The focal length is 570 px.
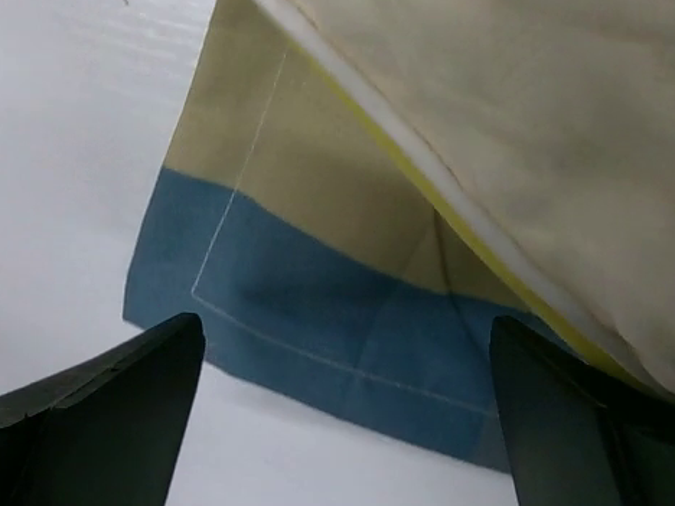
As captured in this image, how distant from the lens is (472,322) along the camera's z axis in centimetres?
16.1

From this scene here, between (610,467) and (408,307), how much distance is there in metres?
0.092

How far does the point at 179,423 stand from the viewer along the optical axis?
135 millimetres

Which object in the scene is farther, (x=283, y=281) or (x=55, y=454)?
(x=283, y=281)

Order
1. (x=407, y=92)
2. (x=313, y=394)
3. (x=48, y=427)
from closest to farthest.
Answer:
(x=48, y=427), (x=407, y=92), (x=313, y=394)

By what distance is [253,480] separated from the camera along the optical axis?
0.672 ft

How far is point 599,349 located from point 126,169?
13.2 centimetres

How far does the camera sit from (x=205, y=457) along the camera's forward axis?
20.4 centimetres

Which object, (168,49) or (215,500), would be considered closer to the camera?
(168,49)

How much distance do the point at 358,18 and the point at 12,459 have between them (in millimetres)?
107

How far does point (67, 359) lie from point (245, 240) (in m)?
0.085

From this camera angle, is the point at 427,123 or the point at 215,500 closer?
the point at 427,123

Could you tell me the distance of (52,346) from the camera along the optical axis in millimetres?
197

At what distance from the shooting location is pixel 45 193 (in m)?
0.172

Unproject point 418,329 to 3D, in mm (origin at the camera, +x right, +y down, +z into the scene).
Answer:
(24, 22, 166)

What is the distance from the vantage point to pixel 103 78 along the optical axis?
0.154 m

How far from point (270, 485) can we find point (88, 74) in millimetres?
147

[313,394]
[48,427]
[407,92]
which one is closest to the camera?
[48,427]

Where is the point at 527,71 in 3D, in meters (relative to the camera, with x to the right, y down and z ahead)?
(0.042, -0.040, 0.122)

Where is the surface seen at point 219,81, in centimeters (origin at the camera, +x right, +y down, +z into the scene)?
(-3.0, -4.4, 14.8)

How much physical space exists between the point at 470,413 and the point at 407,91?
0.101 metres

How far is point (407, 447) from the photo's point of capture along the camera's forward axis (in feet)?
0.606

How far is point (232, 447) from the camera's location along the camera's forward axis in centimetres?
20.0
